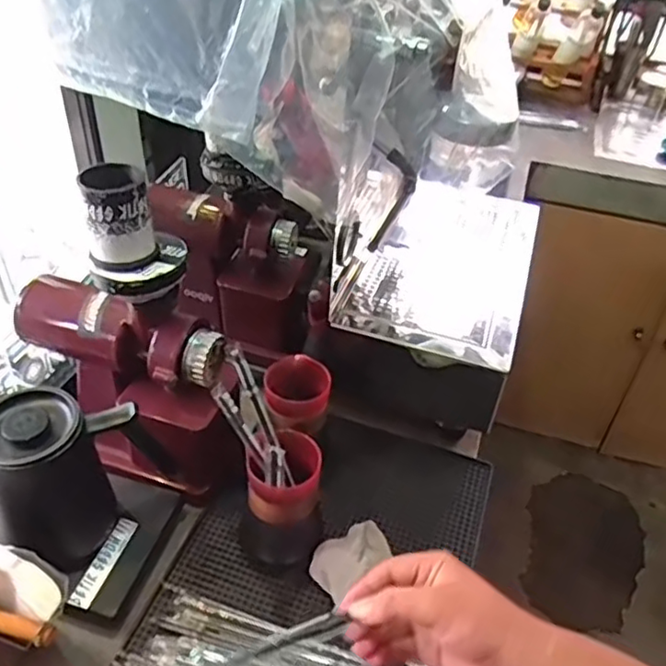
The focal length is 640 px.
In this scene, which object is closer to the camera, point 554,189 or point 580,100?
point 554,189

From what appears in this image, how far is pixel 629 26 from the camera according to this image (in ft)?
6.27

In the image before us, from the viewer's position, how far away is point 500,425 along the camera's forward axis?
76.63 inches

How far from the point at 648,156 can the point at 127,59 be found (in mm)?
1445

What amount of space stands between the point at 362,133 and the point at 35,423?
40.8 centimetres

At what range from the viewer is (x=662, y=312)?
1604 mm

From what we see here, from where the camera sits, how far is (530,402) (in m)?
1.89

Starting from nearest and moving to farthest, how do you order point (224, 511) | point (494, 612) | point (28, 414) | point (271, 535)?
point (494, 612) → point (28, 414) → point (271, 535) → point (224, 511)

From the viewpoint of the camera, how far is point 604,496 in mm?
1751

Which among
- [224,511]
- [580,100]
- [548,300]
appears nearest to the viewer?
[224,511]

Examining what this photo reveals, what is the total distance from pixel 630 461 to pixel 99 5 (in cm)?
178.9

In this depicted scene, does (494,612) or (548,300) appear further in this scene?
(548,300)

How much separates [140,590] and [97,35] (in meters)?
0.54

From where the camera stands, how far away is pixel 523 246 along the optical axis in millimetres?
1009

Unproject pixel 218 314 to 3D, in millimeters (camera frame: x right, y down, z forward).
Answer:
(-159, -26, 890)

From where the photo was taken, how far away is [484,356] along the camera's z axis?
0.71m

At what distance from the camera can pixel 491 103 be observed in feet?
2.43

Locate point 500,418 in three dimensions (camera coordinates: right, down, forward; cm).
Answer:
(50.7, 25.7, 193.7)

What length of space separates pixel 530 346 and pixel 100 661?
145.5cm

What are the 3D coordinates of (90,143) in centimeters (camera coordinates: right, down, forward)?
(-48.1, -37.7, 127.1)

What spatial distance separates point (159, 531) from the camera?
67.1cm

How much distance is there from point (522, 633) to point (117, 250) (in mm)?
441

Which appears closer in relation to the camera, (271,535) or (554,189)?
(271,535)
